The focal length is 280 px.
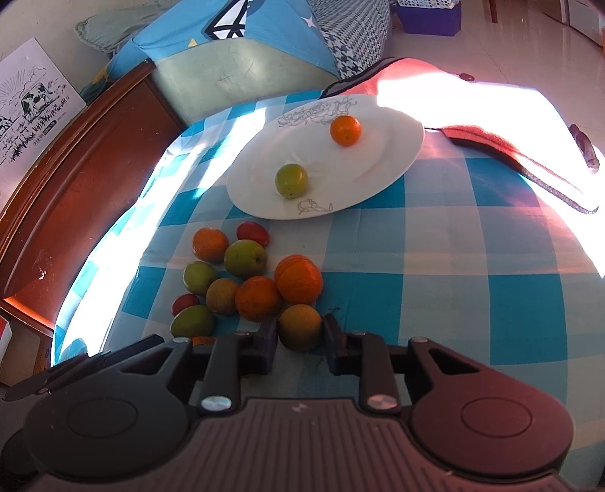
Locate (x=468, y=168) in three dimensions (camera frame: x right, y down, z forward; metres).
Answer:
(0.142, -0.071, 0.196)

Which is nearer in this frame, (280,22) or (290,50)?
(280,22)

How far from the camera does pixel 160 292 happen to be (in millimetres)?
253

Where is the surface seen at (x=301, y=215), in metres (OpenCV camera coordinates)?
(0.002, -0.029, 0.210)

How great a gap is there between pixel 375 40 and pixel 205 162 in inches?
29.59

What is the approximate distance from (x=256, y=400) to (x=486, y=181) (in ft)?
0.731

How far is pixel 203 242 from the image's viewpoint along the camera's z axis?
22.5 centimetres

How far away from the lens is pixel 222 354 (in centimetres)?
7.9

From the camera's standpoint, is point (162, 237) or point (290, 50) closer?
point (162, 237)

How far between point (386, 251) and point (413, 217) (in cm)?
3.5

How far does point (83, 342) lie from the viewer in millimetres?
271

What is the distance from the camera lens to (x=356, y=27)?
54.6cm

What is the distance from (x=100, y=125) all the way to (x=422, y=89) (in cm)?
45.4

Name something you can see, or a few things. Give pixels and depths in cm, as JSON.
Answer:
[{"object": "brownish-orange fruit", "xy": [300, 326], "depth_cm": 13.0}, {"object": "white plate", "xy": [397, 151], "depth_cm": 21.8}, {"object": "checked cloth", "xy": [435, 295], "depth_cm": 15.7}]

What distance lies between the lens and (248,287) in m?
0.181

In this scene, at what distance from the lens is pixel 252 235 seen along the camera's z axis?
8.71 inches

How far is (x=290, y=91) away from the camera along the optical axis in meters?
0.397

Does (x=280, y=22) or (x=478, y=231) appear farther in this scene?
(x=280, y=22)
